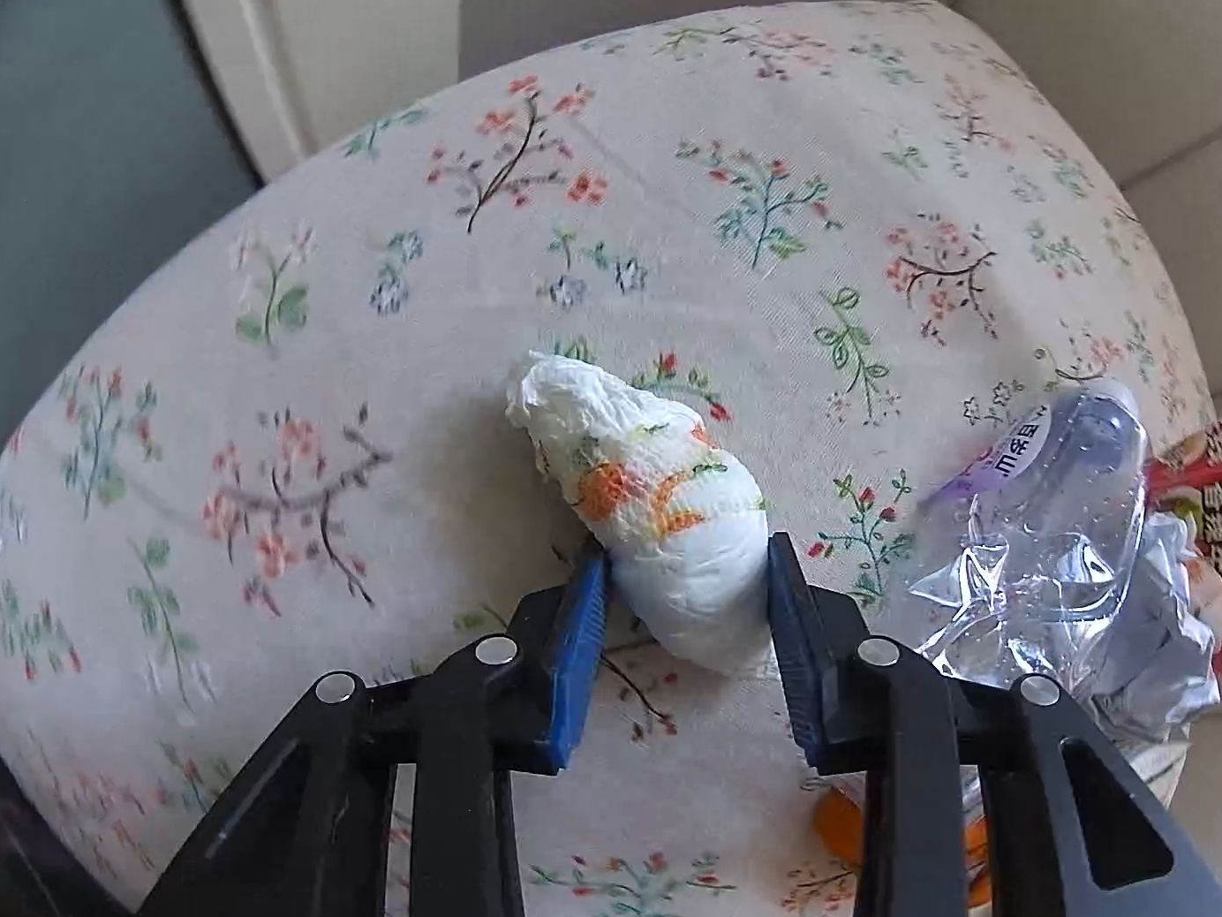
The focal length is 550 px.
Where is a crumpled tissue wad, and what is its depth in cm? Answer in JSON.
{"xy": [664, 510], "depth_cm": 10.3}
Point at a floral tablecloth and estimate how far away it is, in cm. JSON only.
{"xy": [337, 335], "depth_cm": 11.6}
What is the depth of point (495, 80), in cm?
14.3
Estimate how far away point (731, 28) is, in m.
0.179
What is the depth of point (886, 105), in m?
0.191
